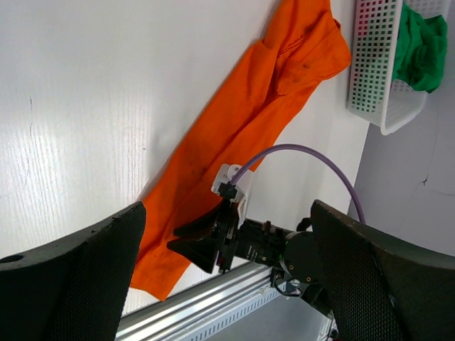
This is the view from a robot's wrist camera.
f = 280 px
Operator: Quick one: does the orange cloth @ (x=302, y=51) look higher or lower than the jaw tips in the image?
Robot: higher
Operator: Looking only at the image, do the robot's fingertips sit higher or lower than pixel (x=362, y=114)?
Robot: lower
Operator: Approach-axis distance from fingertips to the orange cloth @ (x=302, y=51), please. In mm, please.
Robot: 374 mm
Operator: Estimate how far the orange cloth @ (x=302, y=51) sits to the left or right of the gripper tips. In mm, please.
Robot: 129 mm right
